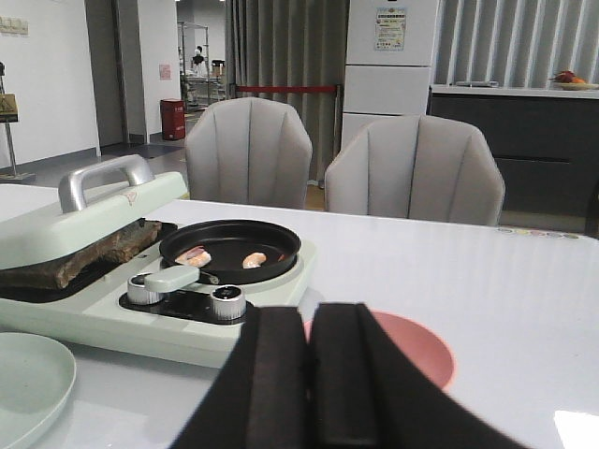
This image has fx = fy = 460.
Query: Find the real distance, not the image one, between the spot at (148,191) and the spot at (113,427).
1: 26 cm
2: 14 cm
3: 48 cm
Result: 1: 26 cm
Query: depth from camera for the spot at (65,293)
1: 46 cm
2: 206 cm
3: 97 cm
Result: 1: 46 cm
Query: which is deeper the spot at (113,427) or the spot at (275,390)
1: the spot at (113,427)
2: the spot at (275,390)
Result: 1: the spot at (113,427)
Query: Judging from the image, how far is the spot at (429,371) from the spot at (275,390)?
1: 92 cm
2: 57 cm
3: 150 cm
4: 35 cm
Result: 4: 35 cm
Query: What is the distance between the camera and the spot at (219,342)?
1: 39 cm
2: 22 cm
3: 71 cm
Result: 1: 39 cm
